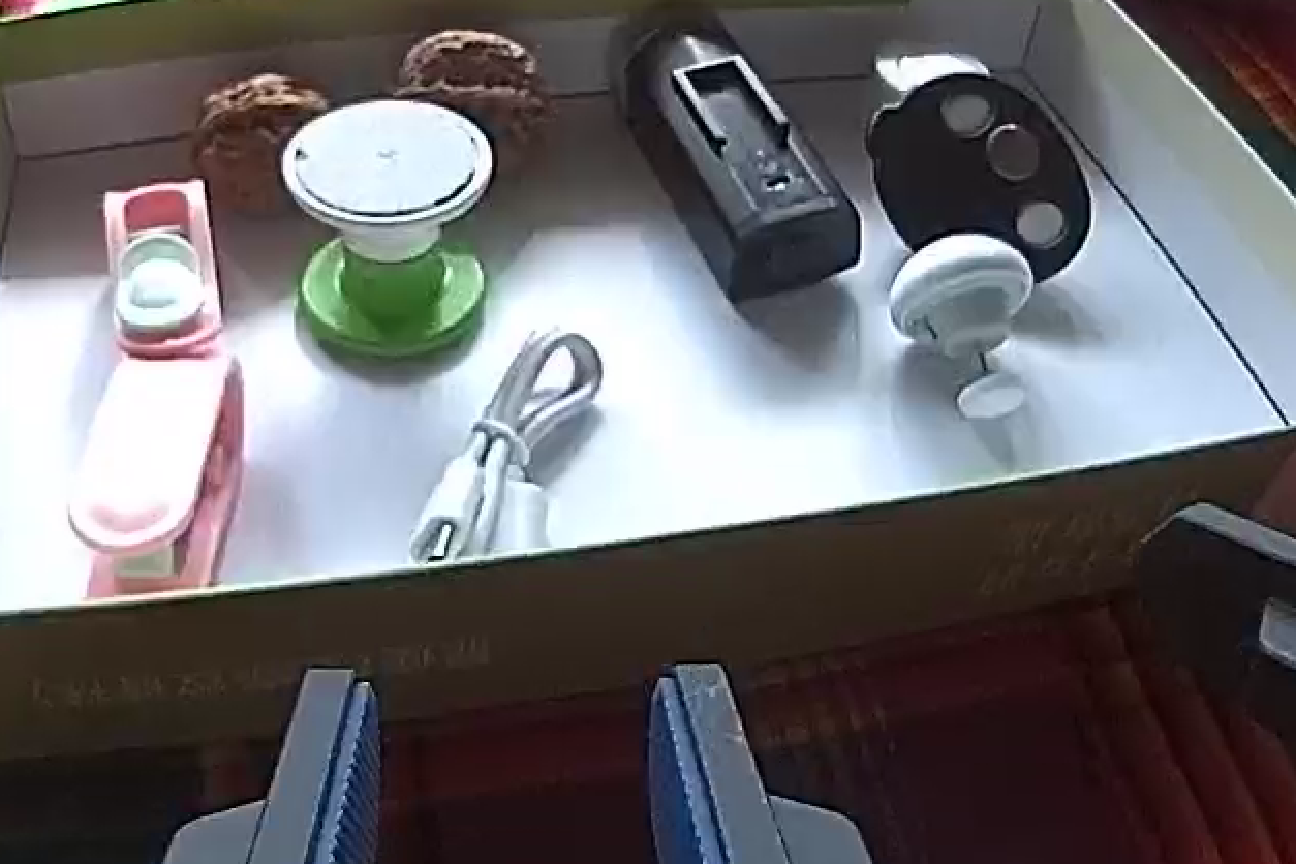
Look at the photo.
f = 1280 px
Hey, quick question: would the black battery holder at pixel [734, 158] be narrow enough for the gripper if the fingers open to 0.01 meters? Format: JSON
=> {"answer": false}
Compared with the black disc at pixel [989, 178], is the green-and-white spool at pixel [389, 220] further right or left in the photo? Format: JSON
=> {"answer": "left"}
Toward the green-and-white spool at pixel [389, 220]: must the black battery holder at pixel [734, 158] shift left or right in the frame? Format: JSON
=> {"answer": "left"}
